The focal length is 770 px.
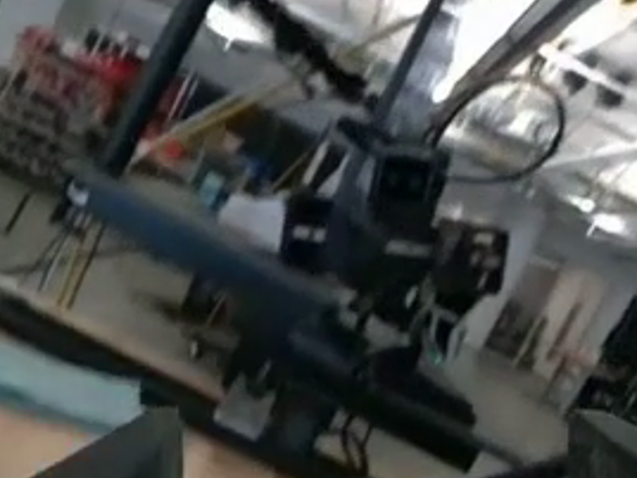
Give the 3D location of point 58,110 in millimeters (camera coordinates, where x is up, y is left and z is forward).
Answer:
(612, 1254, 3756)

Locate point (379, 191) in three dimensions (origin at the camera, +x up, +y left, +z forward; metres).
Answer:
(0.035, -0.046, 0.595)

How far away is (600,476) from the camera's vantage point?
9.5 cm

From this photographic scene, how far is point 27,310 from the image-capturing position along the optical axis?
0.681 m

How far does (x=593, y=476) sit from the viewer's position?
0.316 ft

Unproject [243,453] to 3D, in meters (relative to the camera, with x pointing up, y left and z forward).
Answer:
(-0.166, 0.058, 0.585)

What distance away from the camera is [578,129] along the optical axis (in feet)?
14.200

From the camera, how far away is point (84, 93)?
147.00 inches

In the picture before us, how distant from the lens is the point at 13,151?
3810 millimetres

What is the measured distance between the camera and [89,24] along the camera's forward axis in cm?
397.3

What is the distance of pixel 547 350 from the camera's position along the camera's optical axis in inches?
153.90

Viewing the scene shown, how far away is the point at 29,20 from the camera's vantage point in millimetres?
3962
